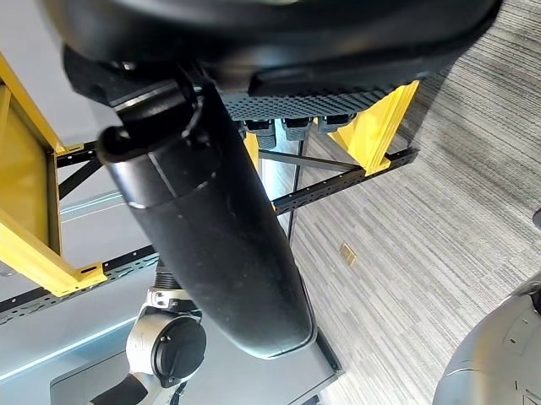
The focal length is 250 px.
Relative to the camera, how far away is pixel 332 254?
4.676ft

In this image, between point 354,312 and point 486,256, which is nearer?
point 486,256

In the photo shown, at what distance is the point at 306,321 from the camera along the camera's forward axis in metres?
0.089

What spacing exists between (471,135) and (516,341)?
0.585m

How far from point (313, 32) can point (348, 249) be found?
1.312 meters

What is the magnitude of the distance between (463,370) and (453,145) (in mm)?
651

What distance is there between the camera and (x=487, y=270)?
737 mm

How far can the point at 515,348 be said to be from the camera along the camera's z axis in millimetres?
264

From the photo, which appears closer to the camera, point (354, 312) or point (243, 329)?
point (243, 329)

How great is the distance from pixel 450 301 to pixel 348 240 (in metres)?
0.475

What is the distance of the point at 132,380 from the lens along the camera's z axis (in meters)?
0.297

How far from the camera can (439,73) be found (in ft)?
2.277

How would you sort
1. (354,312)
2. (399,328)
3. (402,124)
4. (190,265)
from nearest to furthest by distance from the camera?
(190,265) < (402,124) < (399,328) < (354,312)

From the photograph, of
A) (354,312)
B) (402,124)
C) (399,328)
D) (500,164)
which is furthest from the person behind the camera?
(354,312)

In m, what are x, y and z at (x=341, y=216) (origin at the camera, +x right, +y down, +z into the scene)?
(0.347, 0.033, 1.248)

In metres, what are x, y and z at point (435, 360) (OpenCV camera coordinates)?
(0.649, 0.593, 1.003)

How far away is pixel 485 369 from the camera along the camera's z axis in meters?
0.254

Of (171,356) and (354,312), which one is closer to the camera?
(171,356)

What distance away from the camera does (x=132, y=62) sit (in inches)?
1.81

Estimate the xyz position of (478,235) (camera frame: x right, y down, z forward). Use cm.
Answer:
(59.2, 7.5, 73.1)

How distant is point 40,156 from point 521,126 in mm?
1164

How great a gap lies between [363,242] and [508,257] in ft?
1.744

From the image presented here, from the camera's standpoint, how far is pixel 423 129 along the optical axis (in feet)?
2.548
